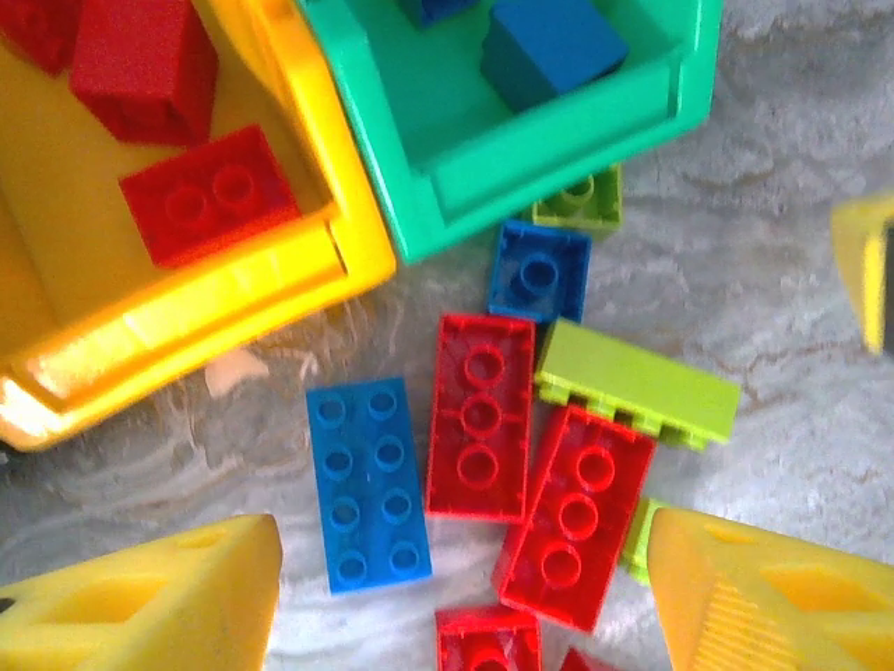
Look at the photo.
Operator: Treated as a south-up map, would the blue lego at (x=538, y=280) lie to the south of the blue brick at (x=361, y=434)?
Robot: yes
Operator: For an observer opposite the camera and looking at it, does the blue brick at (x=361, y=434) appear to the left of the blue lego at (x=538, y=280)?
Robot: no
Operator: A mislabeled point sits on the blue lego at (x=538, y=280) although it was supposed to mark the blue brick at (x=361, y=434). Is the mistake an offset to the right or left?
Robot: right
